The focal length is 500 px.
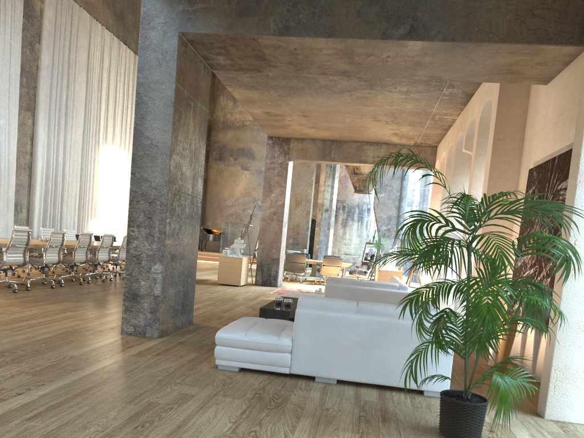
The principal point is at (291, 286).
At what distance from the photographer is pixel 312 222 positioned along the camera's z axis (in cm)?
2724

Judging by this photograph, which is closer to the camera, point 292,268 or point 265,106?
point 265,106

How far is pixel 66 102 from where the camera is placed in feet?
56.4

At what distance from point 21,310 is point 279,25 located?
4.69 meters

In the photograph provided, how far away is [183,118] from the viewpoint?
18.4ft

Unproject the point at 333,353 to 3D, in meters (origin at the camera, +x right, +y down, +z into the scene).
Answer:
(0.36, 0.57, 4.30)

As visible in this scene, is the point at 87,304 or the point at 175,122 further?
the point at 87,304

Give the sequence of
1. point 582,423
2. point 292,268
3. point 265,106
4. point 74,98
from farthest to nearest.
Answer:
point 74,98 > point 292,268 > point 265,106 > point 582,423

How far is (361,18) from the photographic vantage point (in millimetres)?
4980

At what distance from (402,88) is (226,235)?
31920mm

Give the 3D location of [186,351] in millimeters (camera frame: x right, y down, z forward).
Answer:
(-1062, 649, 5060)

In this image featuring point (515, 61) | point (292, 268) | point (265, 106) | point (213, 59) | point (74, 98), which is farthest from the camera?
point (74, 98)

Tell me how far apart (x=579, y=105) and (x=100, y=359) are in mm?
4430

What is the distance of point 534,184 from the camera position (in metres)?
5.70

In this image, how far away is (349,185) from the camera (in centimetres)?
2585

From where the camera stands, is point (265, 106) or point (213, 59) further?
point (265, 106)

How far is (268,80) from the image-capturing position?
838 centimetres

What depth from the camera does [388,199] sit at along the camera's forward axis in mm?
18846

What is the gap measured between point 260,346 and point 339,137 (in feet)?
29.7

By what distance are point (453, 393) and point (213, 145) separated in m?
26.3

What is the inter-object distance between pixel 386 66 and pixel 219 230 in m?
22.1

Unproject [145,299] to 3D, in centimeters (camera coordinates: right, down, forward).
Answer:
(-162, 14, 552)

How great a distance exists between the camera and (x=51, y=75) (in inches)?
642
